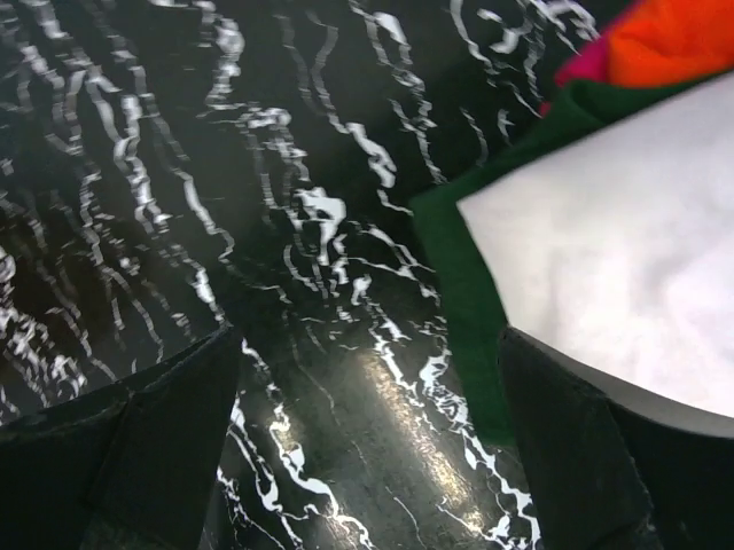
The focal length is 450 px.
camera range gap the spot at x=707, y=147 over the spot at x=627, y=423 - 11 cm
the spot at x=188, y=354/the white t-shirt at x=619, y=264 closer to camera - the spot at x=188, y=354
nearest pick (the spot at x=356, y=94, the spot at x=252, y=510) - the spot at x=356, y=94
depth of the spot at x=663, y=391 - 21 cm
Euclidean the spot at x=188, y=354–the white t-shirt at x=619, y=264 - 19 cm
